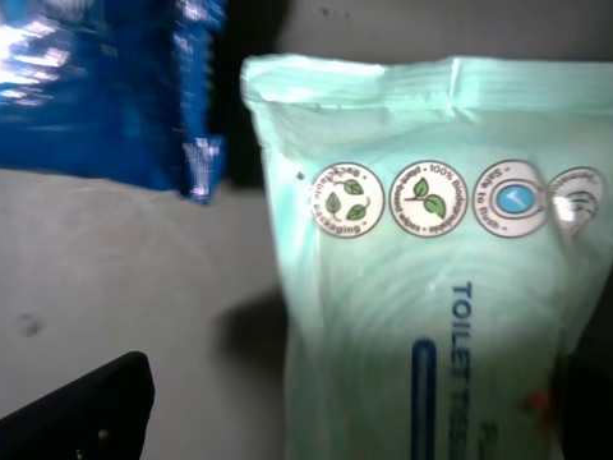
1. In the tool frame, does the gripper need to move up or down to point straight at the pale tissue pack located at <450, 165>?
It's up.
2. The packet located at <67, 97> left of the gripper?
yep
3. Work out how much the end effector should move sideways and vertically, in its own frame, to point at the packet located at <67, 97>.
The gripper should go 5.2 cm to the left and 6.1 cm up.
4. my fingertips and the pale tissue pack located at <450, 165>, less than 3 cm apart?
nope
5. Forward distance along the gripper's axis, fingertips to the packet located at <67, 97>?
Something like 0.9 cm.
